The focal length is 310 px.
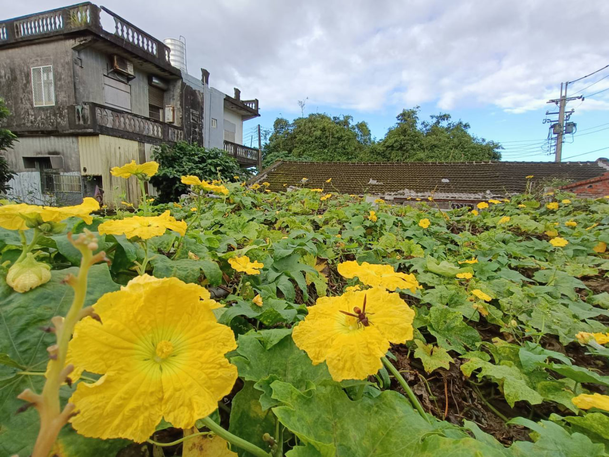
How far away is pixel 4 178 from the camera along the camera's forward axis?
24.0 ft

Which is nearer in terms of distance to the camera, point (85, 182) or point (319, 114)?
point (85, 182)

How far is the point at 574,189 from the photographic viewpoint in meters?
8.23

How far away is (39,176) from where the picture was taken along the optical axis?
911 centimetres

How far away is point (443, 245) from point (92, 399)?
2657 mm

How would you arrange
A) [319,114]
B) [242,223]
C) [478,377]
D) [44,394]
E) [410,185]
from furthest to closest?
[319,114] > [410,185] > [242,223] > [478,377] > [44,394]

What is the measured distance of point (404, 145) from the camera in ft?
70.7

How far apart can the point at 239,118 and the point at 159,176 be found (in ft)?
28.4

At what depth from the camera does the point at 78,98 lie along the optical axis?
842 cm

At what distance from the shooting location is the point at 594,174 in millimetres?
10367

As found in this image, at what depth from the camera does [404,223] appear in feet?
9.31

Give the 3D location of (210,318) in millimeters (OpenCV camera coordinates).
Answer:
(-140, 134, 461)

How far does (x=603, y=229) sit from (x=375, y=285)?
3.37 meters

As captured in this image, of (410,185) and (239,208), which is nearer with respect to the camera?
(239,208)

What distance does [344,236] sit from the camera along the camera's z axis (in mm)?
2332

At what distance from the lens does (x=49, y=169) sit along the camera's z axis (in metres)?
9.08

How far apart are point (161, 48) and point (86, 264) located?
12.6 metres

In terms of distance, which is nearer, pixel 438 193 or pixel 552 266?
pixel 552 266

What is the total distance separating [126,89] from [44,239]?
11.4 metres

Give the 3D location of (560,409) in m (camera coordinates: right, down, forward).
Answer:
(0.84, 0.59, 1.01)

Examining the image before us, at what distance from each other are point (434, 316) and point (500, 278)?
3.11 ft

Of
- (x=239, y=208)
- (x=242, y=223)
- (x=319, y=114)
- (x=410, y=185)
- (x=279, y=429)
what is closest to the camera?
(x=279, y=429)

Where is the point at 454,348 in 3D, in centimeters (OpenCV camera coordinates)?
(58, 47, 120)
